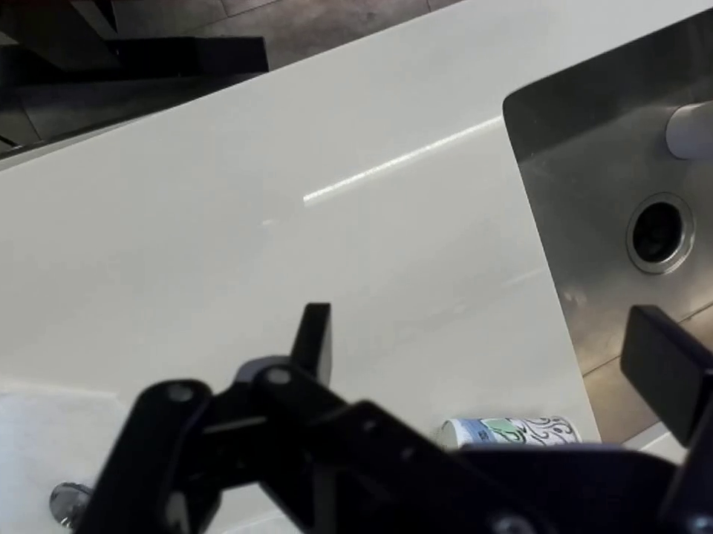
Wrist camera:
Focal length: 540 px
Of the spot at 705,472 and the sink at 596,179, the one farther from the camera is the sink at 596,179.
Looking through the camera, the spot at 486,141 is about 48.0cm away.
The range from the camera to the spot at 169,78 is 107.2cm.
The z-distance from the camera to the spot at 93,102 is 113.5cm.
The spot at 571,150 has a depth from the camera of 71.0cm.
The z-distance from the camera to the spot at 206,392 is 11.0cm.
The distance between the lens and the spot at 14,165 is 39.7cm.
